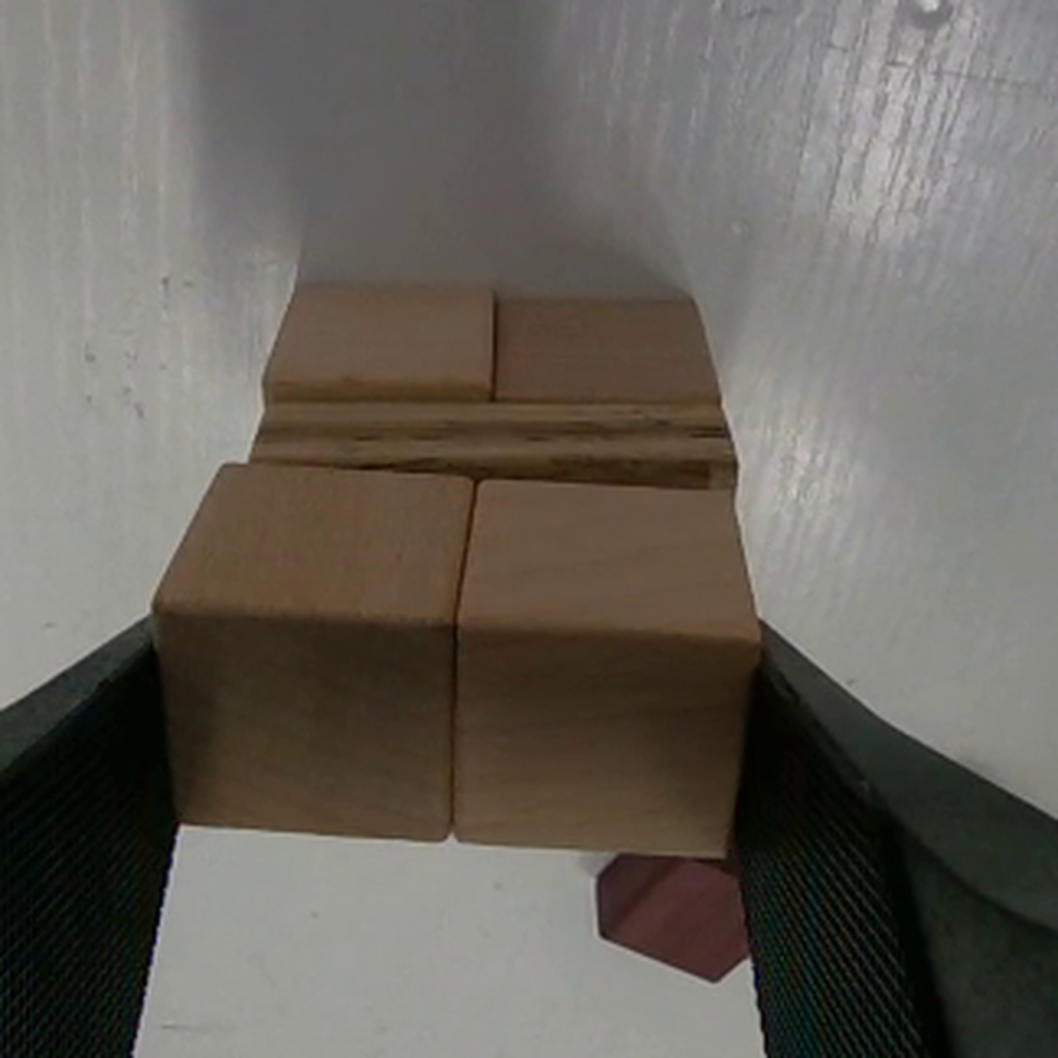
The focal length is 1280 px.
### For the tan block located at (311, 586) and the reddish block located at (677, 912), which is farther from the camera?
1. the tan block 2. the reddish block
2.

